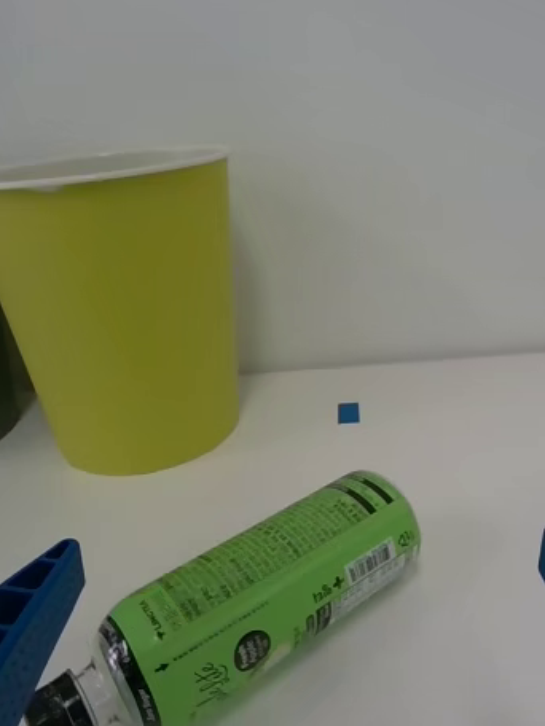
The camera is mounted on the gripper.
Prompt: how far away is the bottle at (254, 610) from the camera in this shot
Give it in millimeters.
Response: 287

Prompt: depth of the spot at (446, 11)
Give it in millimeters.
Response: 516

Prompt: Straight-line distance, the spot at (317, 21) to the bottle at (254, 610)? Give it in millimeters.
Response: 468

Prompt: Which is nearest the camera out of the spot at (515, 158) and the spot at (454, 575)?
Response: spot at (454, 575)

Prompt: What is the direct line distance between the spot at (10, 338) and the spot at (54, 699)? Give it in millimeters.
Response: 433

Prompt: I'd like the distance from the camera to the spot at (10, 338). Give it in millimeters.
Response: 625

